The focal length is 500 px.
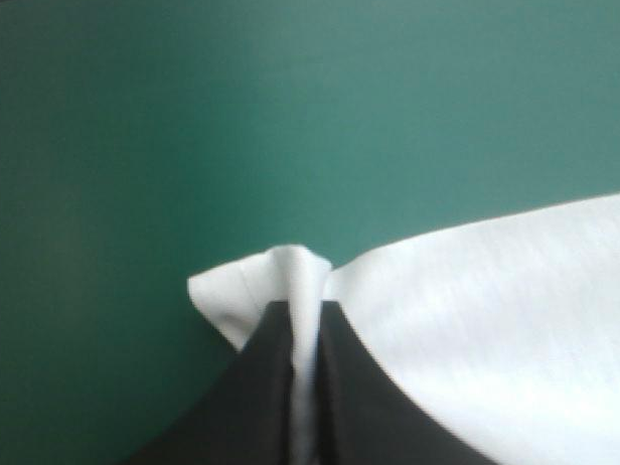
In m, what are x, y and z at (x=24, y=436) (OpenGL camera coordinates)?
(-0.071, -0.051, -0.127)

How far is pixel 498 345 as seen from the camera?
12.1 centimetres

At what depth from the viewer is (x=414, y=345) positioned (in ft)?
0.394

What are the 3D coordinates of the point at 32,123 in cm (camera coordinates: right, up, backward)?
(-8.7, 3.4, -15.5)

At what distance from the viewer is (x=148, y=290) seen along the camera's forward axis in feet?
0.452

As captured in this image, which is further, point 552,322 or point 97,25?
point 97,25

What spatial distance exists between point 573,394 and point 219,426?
8.7cm

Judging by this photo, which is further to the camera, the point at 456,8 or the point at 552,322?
the point at 456,8

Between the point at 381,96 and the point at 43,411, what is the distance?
0.422ft

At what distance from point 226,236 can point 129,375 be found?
0.044 meters

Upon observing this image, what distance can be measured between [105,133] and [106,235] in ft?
0.110

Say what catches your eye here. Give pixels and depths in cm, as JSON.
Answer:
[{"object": "T-shirt", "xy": [508, 304], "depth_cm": 12.4}]

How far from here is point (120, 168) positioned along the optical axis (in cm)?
15.0

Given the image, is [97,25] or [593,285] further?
[97,25]

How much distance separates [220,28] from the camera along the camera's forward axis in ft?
0.540

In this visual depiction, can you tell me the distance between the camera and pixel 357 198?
0.473 feet

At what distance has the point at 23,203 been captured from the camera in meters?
0.147

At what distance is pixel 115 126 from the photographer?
15.4cm
